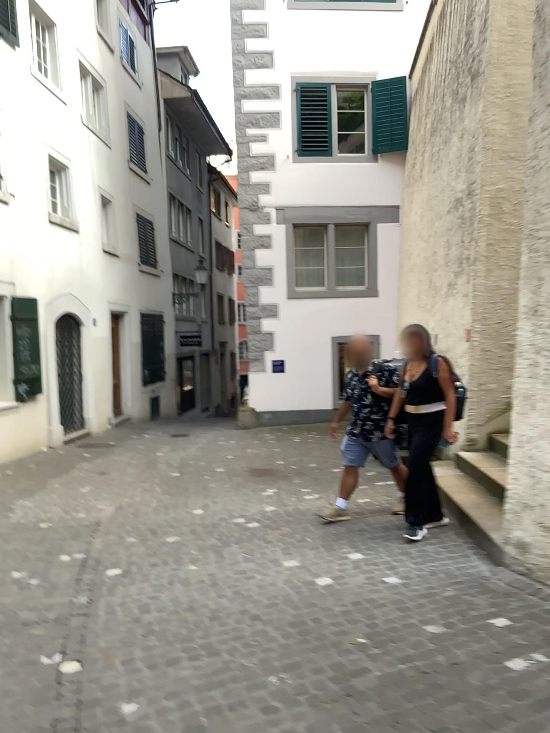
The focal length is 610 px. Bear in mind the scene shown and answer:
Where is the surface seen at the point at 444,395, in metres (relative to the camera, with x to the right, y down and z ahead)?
(1.30, 0.28, 4.67)

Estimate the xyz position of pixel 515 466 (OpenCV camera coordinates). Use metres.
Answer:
(1.53, 0.68, 3.87)

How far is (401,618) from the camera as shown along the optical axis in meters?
3.28

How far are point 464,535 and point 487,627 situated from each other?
1.46 meters

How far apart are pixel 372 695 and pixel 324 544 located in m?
2.16

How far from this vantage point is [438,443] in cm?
468

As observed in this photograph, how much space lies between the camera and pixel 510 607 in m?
3.27

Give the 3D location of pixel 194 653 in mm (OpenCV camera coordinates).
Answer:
(-419, 1560, 3242)

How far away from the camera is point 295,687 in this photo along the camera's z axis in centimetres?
276

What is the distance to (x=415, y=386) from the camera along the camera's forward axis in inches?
187

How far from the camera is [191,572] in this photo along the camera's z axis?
4.54 m

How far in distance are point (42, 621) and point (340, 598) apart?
6.27 feet

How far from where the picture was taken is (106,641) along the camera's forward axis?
3535 millimetres

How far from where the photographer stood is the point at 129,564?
194 inches

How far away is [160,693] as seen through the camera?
9.49ft
